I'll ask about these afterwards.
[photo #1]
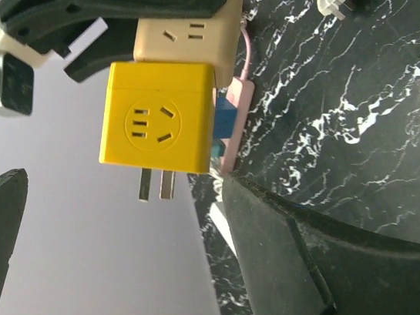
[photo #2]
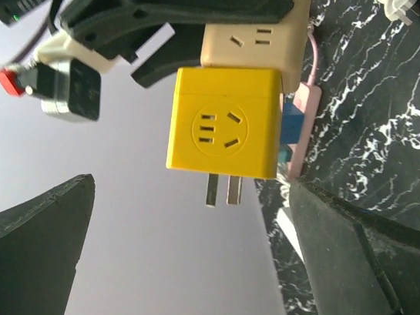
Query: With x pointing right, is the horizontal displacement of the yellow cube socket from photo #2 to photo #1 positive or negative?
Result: negative
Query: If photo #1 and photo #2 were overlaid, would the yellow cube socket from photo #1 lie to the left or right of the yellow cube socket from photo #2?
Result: left
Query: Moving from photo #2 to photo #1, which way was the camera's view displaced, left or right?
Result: right
